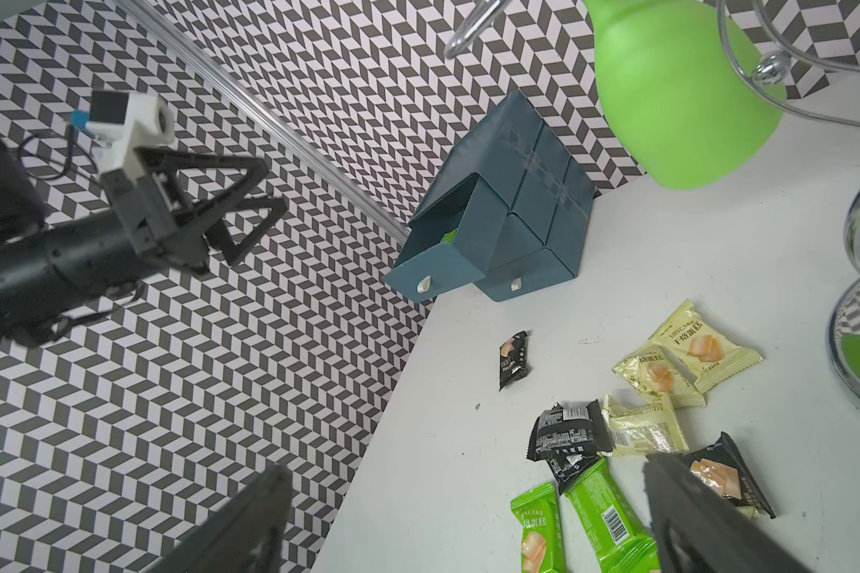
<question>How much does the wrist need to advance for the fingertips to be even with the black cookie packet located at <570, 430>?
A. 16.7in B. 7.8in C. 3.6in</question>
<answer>B.</answer>
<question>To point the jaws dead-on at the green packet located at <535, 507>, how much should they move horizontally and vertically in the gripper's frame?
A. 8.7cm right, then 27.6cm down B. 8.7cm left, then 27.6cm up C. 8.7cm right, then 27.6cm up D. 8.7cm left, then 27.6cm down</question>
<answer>A.</answer>
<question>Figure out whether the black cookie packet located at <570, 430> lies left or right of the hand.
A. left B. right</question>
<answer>B.</answer>
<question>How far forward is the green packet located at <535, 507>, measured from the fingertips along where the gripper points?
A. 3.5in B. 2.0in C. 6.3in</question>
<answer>C.</answer>
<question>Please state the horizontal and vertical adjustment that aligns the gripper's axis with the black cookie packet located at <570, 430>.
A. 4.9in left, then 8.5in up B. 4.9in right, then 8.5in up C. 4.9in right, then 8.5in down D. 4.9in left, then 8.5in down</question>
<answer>C.</answer>
